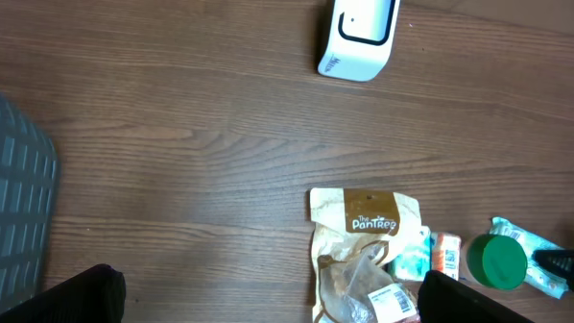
Distance from the fingertips to the green lid @ column 495, row 254: 15.9 in.
The forward offset of the grey basket @ column 10, row 164 from the gripper's fingertips along the gripper's axis is 6.4 in.
The side offset from the fingertips to the grey basket @ column 10, row 164 works out to 8.4 in left.
